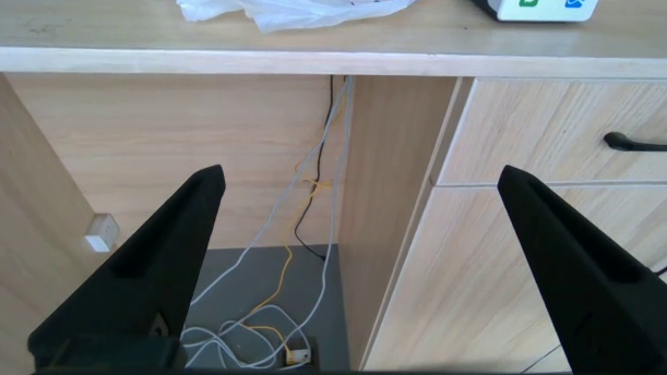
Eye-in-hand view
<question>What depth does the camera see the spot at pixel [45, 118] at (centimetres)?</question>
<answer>It's 79.5 cm away.</answer>
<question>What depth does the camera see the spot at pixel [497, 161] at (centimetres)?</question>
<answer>It's 39.0 cm away.</answer>
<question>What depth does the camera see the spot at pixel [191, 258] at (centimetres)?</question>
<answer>It's 10.2 cm away.</answer>
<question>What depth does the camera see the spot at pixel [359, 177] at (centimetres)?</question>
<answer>It's 76.7 cm away.</answer>
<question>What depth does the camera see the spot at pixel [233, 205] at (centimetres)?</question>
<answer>It's 105.7 cm away.</answer>
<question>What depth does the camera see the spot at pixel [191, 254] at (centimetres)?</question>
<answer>It's 10.2 cm away.</answer>
